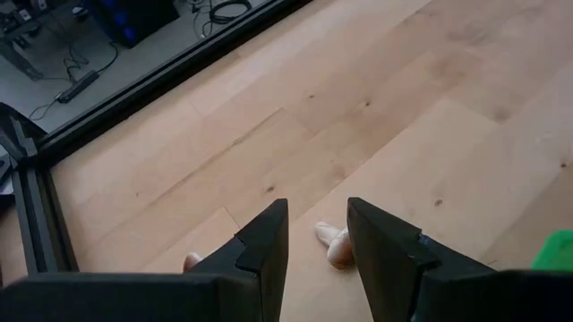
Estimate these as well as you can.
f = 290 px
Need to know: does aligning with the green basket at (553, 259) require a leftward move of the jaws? no
